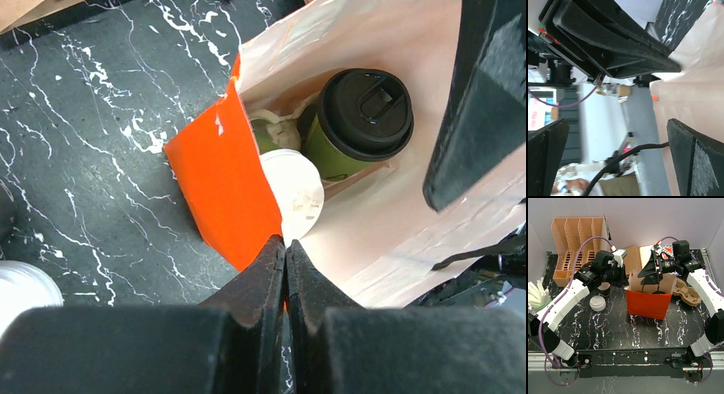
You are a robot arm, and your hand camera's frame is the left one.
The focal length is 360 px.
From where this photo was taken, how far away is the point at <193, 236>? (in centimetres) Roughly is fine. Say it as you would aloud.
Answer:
thirty-eight centimetres
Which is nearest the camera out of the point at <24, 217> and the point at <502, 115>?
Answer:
the point at <502, 115>
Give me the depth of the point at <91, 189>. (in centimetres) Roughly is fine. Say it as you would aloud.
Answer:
thirty-five centimetres
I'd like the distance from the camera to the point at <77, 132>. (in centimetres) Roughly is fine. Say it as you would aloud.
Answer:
thirty-five centimetres
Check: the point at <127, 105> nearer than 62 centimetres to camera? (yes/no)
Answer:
yes
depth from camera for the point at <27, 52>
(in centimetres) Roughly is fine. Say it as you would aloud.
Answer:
thirty-three centimetres
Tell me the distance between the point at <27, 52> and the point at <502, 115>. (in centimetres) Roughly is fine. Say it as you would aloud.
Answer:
thirty-eight centimetres
